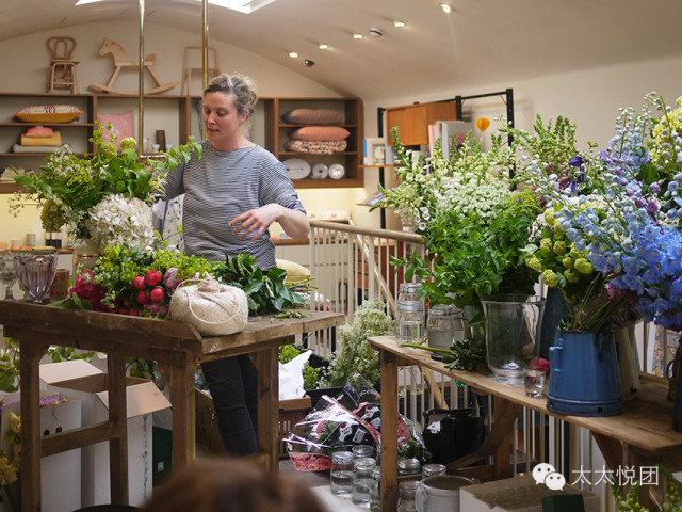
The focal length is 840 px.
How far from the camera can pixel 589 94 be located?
5.43 m

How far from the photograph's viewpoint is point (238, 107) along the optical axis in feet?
9.33

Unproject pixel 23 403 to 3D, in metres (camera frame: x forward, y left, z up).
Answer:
(2.57, 0.97, -0.45)

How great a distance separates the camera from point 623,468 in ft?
5.68

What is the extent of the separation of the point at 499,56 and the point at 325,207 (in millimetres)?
3452

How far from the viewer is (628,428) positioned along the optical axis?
1729 mm

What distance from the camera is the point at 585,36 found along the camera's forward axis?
5.01 m

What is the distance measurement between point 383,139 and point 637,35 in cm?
320

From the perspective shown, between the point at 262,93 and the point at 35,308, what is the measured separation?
637 cm

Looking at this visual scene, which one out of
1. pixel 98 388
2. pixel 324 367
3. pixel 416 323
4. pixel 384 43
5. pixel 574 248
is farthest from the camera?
pixel 384 43

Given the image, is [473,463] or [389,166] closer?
[473,463]

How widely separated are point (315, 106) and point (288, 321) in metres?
6.80

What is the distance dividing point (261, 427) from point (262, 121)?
21.3 ft

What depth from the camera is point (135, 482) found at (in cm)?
286

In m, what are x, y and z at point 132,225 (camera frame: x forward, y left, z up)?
(2.44, 0.61, 0.09)

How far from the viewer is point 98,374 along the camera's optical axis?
122 inches

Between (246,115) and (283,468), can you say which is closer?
(246,115)

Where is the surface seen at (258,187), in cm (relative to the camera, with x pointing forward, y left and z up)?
(285, 28, 23)

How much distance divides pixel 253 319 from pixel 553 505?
36.1 inches

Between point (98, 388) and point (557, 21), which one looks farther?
point (557, 21)

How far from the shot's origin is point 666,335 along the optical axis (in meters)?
2.37

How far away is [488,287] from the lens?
2.19m

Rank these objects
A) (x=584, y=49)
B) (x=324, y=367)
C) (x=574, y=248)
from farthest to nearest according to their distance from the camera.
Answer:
(x=584, y=49), (x=324, y=367), (x=574, y=248)
